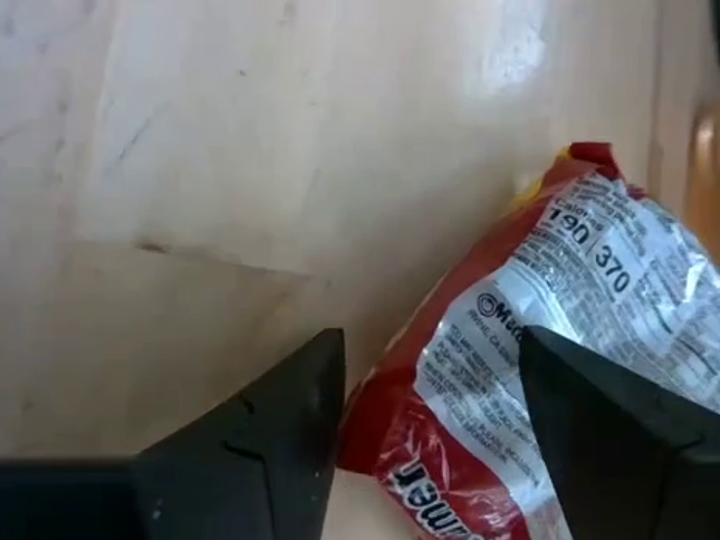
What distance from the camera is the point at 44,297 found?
0.283 feet

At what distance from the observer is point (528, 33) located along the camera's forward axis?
15.3 cm

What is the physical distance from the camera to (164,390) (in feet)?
0.317

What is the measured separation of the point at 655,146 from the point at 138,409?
205mm

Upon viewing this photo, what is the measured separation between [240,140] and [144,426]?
0.057m

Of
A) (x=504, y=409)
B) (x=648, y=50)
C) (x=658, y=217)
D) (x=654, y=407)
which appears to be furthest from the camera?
(x=648, y=50)

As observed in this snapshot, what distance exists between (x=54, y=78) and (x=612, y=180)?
0.115 metres

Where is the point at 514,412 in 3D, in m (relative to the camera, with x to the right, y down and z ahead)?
(0.031, 0.028, 0.098)

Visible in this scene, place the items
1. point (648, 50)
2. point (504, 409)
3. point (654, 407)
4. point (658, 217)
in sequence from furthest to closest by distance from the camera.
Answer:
point (648, 50), point (658, 217), point (504, 409), point (654, 407)

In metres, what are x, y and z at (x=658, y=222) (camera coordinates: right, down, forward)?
(0.072, -0.012, 0.117)

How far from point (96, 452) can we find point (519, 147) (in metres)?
0.131

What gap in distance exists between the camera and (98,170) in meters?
0.090

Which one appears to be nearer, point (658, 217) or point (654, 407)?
point (654, 407)

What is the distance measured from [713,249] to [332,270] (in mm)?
171

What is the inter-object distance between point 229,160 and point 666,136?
188mm

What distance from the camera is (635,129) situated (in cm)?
18.9

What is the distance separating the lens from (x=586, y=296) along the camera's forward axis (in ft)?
0.349

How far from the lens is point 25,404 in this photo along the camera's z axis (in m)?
0.085

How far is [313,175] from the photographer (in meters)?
0.113

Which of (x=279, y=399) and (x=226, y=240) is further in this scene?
(x=226, y=240)

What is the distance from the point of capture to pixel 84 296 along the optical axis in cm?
8.9

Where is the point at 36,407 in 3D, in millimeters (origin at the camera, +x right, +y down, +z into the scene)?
(-53, 23, 86)

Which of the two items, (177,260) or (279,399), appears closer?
(279,399)
